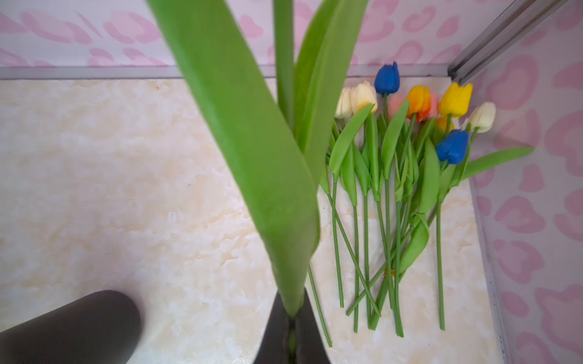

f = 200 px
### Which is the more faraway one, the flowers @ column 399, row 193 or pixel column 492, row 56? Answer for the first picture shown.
It would be pixel column 492, row 56.

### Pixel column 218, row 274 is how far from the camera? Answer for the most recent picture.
I'd say 290 mm.

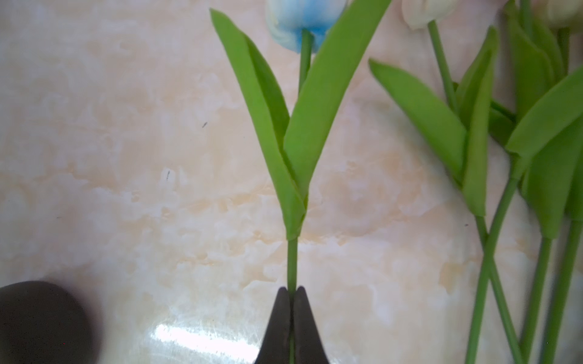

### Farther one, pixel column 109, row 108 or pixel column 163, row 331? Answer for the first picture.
Pixel column 109, row 108 is the farther one.

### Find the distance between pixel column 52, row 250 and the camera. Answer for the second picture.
Roughly 167 mm.

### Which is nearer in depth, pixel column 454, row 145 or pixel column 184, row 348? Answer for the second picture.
The nearer one is pixel column 454, row 145.

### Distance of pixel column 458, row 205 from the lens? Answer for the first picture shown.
It's roughly 315 mm from the lens.

